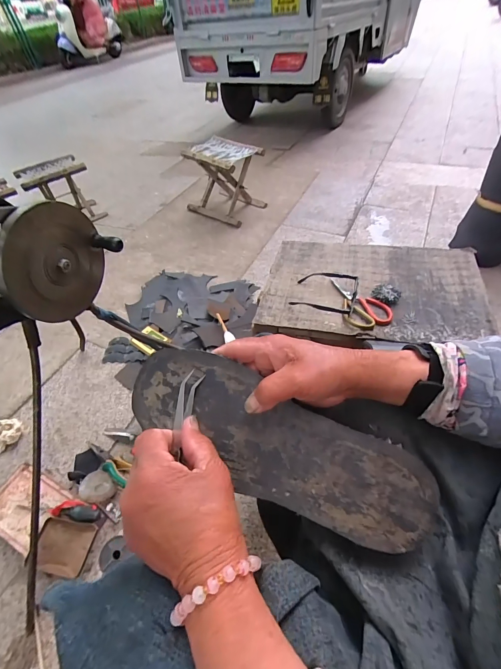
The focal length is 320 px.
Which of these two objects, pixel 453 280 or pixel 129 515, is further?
pixel 453 280

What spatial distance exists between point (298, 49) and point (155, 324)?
52.43 inches

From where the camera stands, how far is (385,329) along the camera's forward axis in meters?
0.665

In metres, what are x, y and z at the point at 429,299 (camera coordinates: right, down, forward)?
(0.405, -0.080, 0.716)

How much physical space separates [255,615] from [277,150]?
6.649 feet

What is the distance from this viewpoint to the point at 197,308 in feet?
3.341

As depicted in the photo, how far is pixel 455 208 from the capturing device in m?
1.298

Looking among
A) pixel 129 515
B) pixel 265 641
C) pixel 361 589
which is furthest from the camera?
pixel 361 589

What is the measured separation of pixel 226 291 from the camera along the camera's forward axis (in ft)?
3.642

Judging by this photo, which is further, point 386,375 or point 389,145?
point 389,145

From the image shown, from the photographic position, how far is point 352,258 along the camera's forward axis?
0.828 metres

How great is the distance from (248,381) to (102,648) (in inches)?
8.04

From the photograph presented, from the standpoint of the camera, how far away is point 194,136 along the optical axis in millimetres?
2266

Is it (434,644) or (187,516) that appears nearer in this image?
(187,516)

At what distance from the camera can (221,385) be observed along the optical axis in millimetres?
305

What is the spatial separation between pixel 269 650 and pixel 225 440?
0.478 ft

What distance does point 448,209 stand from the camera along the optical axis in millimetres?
1295

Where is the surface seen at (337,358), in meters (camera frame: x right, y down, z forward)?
(0.077, 0.021, 0.279)

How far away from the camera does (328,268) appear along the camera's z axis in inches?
32.43

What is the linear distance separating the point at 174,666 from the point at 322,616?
3.85 inches

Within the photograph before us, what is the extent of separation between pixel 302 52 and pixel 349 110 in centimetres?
63.4

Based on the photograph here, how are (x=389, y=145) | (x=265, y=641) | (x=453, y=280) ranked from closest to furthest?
(x=265, y=641), (x=453, y=280), (x=389, y=145)

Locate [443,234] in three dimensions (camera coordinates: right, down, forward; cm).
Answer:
(74.7, -38.8, 122.0)
